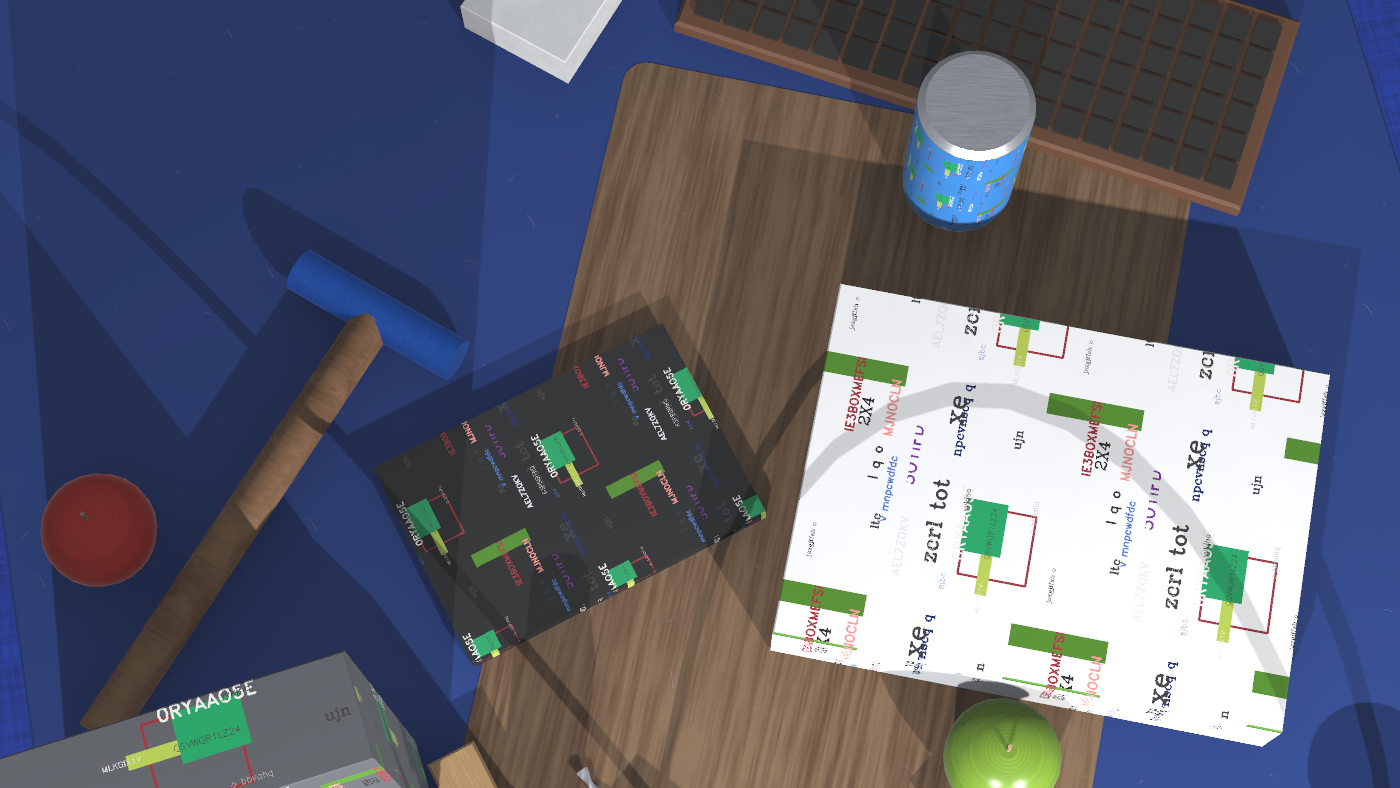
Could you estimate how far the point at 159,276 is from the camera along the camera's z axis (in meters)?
1.481

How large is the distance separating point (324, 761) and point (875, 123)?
1.904 ft

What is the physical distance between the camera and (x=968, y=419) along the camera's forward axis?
1398 mm

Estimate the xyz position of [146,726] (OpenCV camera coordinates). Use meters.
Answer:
(-0.249, 0.150, 1.119)

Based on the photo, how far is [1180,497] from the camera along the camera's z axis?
54.50 inches

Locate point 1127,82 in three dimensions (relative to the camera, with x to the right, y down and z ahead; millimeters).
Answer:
(257, -187, 1494)

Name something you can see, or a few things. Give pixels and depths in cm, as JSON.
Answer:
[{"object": "book", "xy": [569, 494], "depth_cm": 142.9}, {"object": "hammer", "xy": [276, 465], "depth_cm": 142.1}]

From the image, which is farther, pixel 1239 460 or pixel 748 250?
pixel 748 250

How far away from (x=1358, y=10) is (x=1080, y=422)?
1171mm

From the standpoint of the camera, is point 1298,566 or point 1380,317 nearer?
point 1298,566

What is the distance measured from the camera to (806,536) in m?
1.379

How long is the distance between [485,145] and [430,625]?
0.296 metres

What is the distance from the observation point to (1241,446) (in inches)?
54.82

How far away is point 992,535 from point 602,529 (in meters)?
0.223

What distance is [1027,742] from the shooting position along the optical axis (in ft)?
4.402

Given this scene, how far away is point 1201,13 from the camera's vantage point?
4.944 ft

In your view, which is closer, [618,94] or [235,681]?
[235,681]

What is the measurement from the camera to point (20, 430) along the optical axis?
57.26 inches
